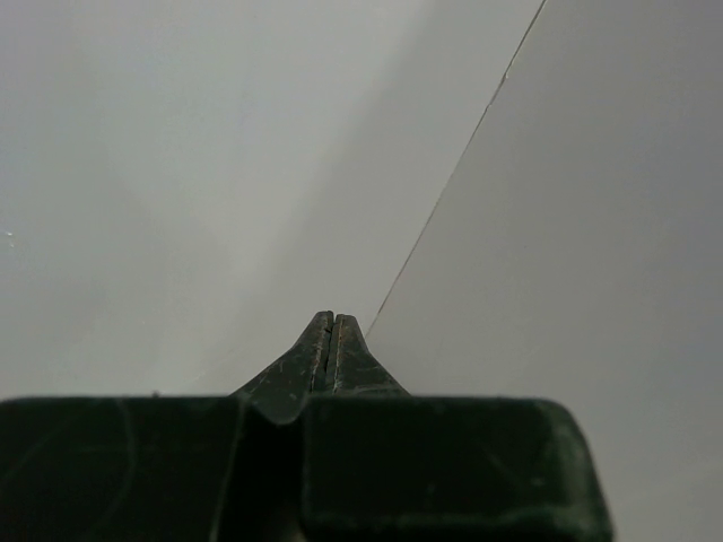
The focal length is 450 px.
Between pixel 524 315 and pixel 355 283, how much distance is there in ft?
0.644

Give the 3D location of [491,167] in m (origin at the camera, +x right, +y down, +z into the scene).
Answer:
(0.141, -0.109, 0.448)

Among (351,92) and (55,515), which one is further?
(351,92)

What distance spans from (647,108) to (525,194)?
122mm

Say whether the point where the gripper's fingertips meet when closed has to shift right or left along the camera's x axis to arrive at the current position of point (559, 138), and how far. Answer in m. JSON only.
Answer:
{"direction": "right", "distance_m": 0.192}

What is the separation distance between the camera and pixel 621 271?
41.3 cm

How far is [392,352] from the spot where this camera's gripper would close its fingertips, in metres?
0.532

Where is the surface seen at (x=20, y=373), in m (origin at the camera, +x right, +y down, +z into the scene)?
(-0.145, 0.043, 0.192)

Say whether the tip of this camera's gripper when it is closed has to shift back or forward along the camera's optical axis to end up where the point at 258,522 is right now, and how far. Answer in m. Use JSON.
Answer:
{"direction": "back", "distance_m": 0.100}

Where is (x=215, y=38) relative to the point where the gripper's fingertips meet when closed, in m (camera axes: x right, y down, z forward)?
(-0.045, -0.103, 0.010)

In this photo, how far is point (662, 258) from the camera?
0.386 m

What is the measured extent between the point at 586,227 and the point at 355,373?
1.299 ft

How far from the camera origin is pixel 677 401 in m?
0.430

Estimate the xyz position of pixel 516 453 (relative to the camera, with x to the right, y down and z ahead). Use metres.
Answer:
(0.012, 0.013, 0.032)

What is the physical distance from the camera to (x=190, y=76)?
0.528 ft

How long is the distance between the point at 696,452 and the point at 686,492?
0.190 feet

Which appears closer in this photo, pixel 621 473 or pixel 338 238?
pixel 338 238

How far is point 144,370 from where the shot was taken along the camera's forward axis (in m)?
0.266

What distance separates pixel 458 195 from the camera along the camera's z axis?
1.598ft

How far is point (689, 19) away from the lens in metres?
0.314

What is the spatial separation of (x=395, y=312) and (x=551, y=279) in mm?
225

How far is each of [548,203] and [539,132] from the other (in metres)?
0.069

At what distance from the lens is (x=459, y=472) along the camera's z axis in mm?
31

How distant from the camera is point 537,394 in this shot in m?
0.533

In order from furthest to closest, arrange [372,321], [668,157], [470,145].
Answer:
[372,321] > [470,145] > [668,157]

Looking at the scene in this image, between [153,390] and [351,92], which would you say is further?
[153,390]

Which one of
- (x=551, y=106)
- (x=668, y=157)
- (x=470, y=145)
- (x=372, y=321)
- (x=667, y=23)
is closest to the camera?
(x=667, y=23)
